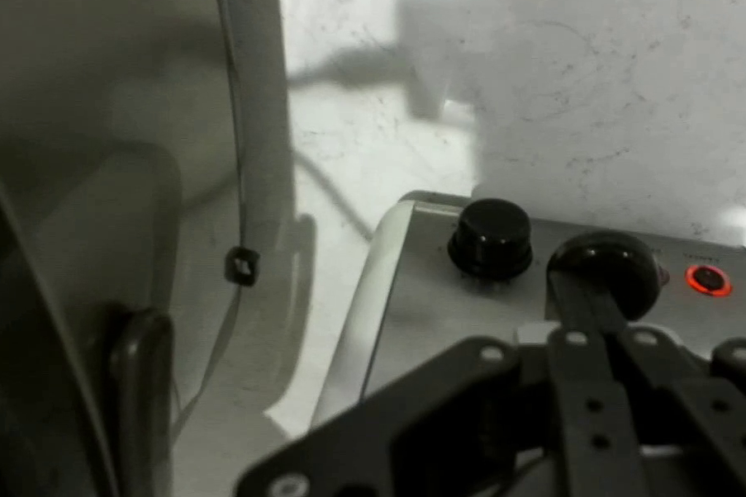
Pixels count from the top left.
To grasp the black knob at (492, 238), the gripper must open about 0.028 meters.
Looking at the black knob at (492, 238) and the rounded black lever at (629, 261), what sits nearer the lens is the rounded black lever.
The button at (709, 280) sits 0.215 meters from the camera.
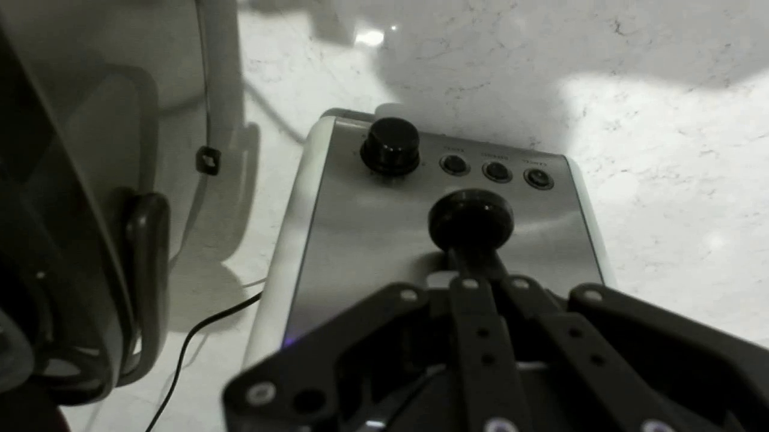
To grasp the dial at (392, 146), the gripper must open about 0.029 meters.
Looking at the dial at (392, 146) and the black lever at (471, 217), what sits nearer the lens is the black lever.
